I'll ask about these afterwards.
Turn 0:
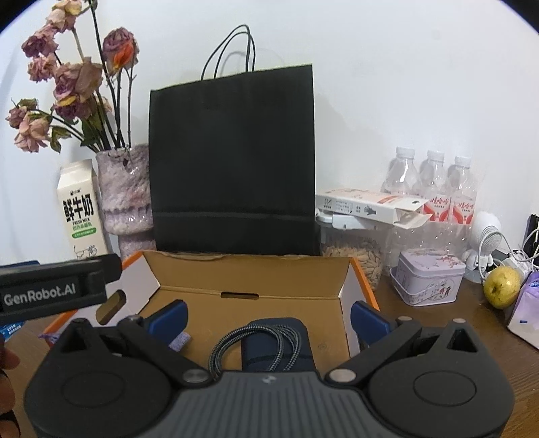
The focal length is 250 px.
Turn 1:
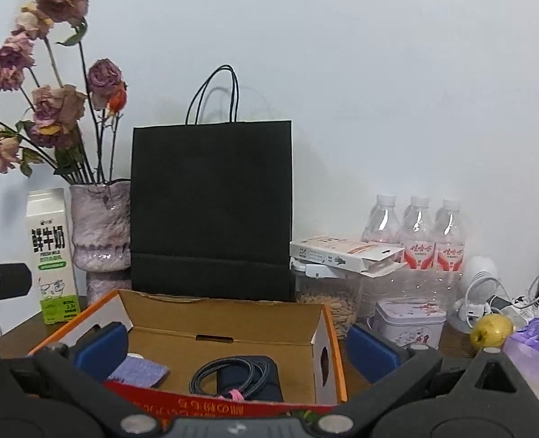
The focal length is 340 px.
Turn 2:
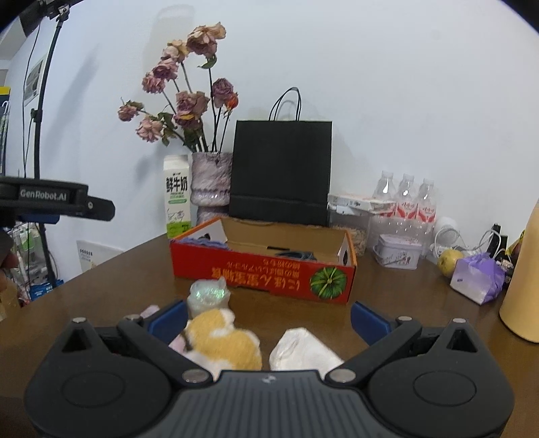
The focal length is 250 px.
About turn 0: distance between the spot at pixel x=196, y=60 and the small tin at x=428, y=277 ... 54.2 centimeters
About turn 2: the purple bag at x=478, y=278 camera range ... 37.8 centimeters
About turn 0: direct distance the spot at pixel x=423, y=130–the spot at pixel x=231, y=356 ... 47.1 centimeters
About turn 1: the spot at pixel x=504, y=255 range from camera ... 55.0 centimeters
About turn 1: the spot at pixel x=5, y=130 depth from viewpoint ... 39.9 centimeters
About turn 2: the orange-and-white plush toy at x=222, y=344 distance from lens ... 21.4 centimeters
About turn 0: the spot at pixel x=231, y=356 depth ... 26.4 centimeters
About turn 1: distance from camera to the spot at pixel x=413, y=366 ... 7.6 centimeters
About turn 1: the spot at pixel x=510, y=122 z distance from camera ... 51.3 centimeters
